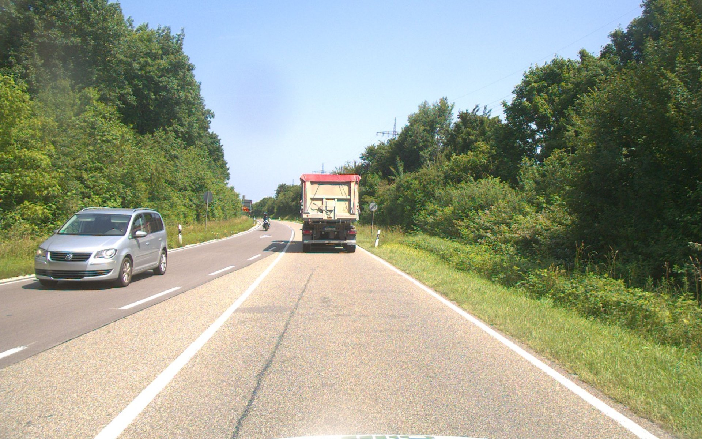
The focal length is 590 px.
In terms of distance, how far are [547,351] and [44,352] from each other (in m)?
5.87

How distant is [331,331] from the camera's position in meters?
8.16

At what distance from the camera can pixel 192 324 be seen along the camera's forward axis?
28.0ft

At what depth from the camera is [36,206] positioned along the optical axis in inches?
931

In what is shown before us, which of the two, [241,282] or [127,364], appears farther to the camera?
[241,282]

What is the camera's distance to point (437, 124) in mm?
76888

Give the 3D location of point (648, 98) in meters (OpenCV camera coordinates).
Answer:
(7.43, -2.85, 15.02)

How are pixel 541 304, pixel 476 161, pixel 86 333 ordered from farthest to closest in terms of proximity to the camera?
1. pixel 476 161
2. pixel 541 304
3. pixel 86 333

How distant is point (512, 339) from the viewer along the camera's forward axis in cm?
793

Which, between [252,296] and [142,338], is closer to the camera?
[142,338]

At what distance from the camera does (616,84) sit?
15.0m

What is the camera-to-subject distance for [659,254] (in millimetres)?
13418

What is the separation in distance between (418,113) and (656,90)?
64112mm

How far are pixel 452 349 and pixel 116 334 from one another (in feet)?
14.4

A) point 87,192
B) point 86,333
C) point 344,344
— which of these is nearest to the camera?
point 344,344

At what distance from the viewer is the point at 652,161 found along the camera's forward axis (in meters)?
13.9

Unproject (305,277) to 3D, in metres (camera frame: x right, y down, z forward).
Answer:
(-1.35, 1.56, 15.59)

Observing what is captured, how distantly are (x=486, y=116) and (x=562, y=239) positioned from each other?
4591 cm

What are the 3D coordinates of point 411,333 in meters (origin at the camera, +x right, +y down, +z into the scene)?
(0.75, 1.54, 8.13)

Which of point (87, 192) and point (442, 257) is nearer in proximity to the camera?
point (442, 257)

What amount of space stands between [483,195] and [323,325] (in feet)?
80.8

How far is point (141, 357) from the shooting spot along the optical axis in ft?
21.6

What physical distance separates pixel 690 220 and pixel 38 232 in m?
22.4
